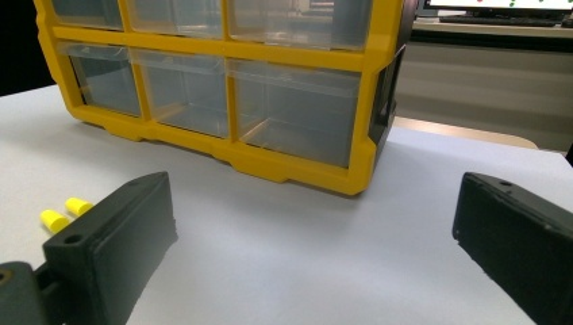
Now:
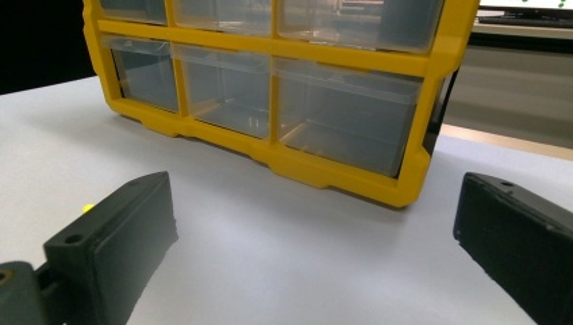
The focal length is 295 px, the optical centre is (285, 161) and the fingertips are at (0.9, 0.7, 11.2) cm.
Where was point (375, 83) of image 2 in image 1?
[321, 79]
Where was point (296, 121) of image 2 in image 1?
[257, 119]
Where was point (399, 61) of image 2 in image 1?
[339, 58]
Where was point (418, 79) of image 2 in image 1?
[357, 74]
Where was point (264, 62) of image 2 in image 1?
[218, 64]
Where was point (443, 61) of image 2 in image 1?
[376, 57]
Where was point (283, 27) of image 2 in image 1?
[235, 30]
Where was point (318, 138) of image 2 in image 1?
[277, 135]
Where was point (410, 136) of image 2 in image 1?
[354, 127]
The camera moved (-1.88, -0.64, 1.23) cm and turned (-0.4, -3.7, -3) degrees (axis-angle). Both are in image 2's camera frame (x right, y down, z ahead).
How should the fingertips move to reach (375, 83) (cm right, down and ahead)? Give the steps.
Match in image 1: (321, 79)
Lens distortion: small
Corrected for the turn = (321, 79) rotated by (0.4, 3.7, 3) degrees = (345, 78)
Disparity in x = 345 − 375 = -30 px
Pixels from centre = 345 − 285 = 60 px
Depth = (focal length × move right − pixels from centre × move ahead) / disparity = (295 × (-1.88) − 60 × 1.23) / (-30) = (-554.6 − 73.8) / (-30) = -628.4 / (-30) = 20.9 cm
Right of the camera = (x − centre x) × depth / focal length = (375 − 285) × 20.9 / 295 = 6.4 cm
Down from the camera = (y − centre y) × depth / focal length = (83 − 161) × 20.9 / 295 = -5.5 cm
From the fingertips = (right, down, depth) − fingertips = (6.4, -5.5, 20.9) − (0.9, 0.7, 11.2) = (5.5, -6.2, 9.7) cm
Between the fingers? no
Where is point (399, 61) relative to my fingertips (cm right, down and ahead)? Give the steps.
Match in image 1: (339, 58)
Lens distortion: small
Corrected for the turn = (339, 58) rotated by (0.4, 3.7, 3) degrees = (365, 58)
Disparity in x = 365 − 399 = -34 px
Pixels from centre = 365 − 285 = 80 px
Depth = (focal length × move right − pixels from centre × move ahead) / disparity = (295 × (-1.88) − 80 × 1.23) / (-34) = (-554.6 − 98.4) / (-34) = -653 / (-34) = 19.2 cm
Right of the camera = (x − centre x) × depth / focal length = (399 − 285) × 19.2 / 295 = 7.4 cm
Down from the camera = (y − centre y) × depth / focal length = (61 − 161) × 19.2 / 295 = -6.5 cm
From the fingertips = (right, down, depth) − fingertips = (7.4, -6.5, 19.2) − (0.9, 0.7, 11.2) = (6.5, -7.2, 8.0) cm
Between the fingers? no
